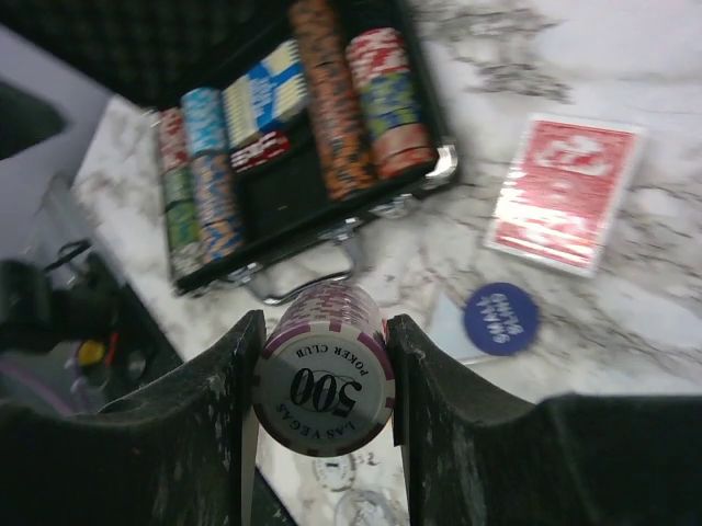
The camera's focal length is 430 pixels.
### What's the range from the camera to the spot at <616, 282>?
24.9 cm

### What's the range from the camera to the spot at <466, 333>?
28.3 cm

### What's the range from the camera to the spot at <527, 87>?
28.9 cm

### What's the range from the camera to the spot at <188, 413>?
6.5 cm

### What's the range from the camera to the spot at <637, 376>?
23.9 cm

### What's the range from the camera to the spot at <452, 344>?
29.2 cm

